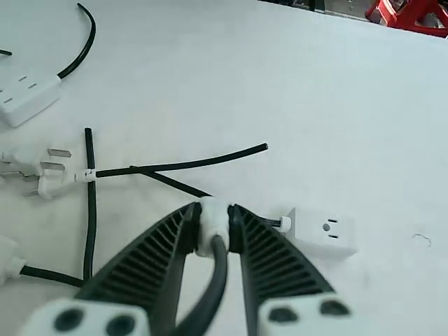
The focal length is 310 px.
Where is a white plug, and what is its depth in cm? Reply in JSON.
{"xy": [212, 231], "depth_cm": 12.1}
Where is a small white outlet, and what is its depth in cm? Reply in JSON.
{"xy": [323, 231], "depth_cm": 22.5}
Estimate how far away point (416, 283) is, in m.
0.23
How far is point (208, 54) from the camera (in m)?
0.33
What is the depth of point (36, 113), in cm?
26.7
